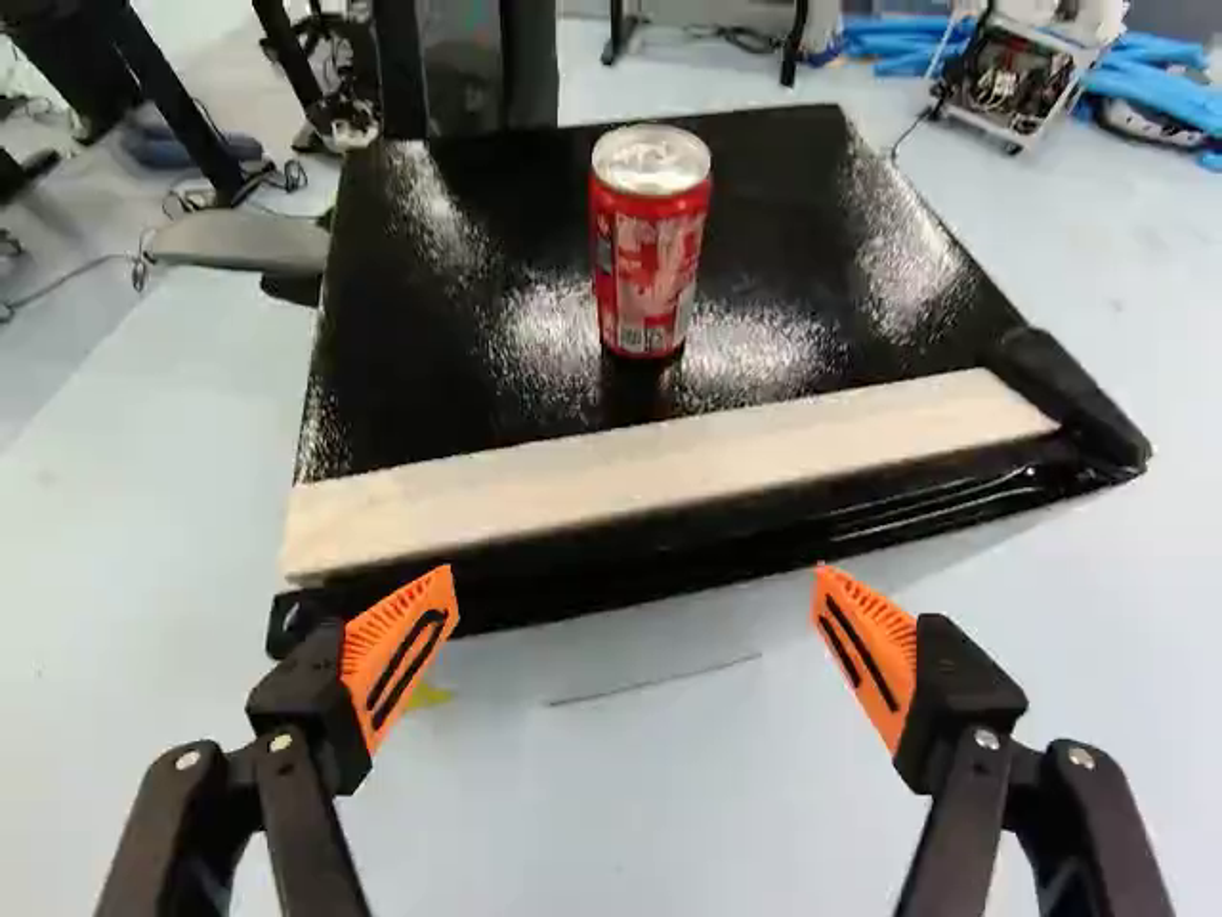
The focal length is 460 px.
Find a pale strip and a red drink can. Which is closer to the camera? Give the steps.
Pale strip: at (650, 474), depth ~ 24.6 cm
Red drink can: at (650, 249), depth ~ 21.6 cm
Compare the depths: 21.6 < 24.6
Closer: red drink can
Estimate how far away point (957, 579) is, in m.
1.050
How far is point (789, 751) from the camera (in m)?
0.878
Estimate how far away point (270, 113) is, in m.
2.004
